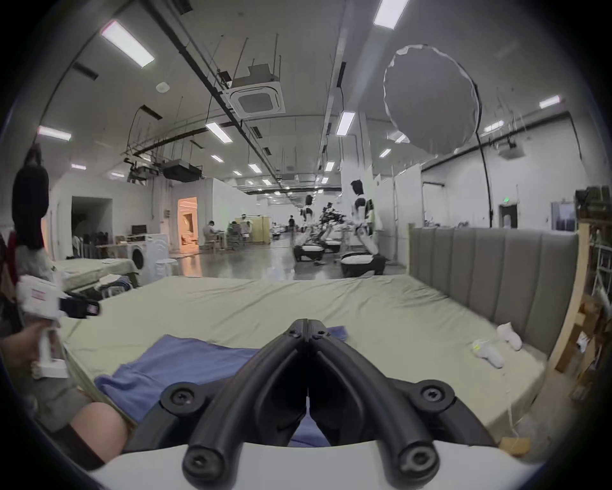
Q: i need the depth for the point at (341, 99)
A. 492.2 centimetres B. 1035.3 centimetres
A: A.
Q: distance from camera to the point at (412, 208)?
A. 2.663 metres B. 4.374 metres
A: A.
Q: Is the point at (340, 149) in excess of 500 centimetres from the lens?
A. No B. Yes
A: B.
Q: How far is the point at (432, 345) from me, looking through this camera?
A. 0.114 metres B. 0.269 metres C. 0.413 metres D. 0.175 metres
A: C.
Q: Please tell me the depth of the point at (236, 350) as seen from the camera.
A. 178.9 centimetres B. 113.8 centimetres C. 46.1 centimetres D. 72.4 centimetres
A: C.
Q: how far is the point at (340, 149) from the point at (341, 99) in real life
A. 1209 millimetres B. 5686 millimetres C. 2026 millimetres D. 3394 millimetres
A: C.
